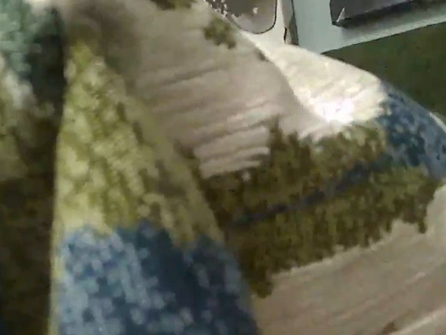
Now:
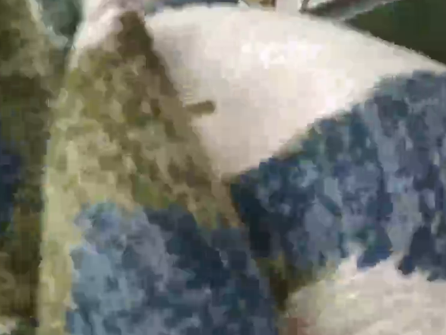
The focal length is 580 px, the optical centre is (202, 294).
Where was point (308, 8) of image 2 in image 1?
out of view
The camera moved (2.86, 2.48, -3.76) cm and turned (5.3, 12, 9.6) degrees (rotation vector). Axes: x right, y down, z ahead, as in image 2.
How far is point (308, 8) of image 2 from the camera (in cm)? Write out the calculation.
In image 1: out of view, so can't triangulate
Depth ≈ 92.2 cm
